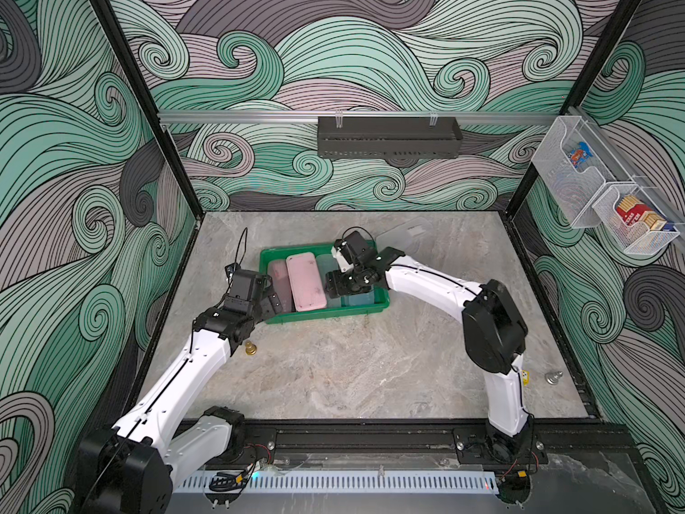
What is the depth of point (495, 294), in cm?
52.5
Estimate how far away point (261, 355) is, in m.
0.892
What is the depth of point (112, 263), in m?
0.810
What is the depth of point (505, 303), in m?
0.531
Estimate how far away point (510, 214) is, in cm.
126.0
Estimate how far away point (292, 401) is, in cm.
81.6
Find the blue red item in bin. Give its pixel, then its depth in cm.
(577, 156), 85.6 cm
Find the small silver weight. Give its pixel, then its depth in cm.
(551, 378), 83.1 cm
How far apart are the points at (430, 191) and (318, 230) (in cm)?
44.1
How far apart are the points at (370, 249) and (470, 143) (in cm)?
56.6
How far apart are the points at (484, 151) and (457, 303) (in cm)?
73.5
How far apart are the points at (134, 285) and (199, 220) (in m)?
0.414
